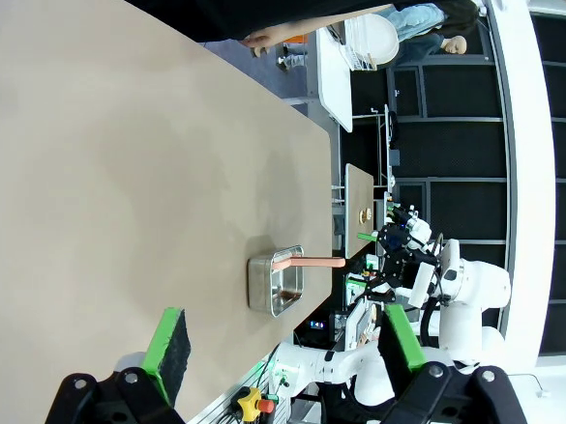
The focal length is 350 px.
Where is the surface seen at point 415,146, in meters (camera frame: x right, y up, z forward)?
(1.786, 0.890, 4.456)

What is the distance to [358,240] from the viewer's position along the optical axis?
235.7 centimetres

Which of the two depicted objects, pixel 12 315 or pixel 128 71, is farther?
pixel 128 71

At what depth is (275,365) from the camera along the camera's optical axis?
110.1cm

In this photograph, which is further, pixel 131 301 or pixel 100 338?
pixel 131 301

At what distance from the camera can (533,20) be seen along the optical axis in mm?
3487

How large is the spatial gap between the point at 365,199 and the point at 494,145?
2.66m

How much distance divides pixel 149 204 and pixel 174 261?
0.09 meters

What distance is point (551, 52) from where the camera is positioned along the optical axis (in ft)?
11.24

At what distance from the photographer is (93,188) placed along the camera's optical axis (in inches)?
13.20

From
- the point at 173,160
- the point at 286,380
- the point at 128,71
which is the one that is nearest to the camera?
the point at 128,71

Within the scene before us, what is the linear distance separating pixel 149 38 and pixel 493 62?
4.94 m

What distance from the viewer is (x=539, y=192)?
3515 millimetres

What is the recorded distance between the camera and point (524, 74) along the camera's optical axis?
3.52 metres

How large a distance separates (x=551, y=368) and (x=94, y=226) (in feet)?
16.76

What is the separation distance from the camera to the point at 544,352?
3.49 m

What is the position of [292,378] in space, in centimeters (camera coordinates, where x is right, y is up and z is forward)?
(3.3, -55.9, 109.0)

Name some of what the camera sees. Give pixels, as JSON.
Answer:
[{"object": "pan", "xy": [276, 285]}]
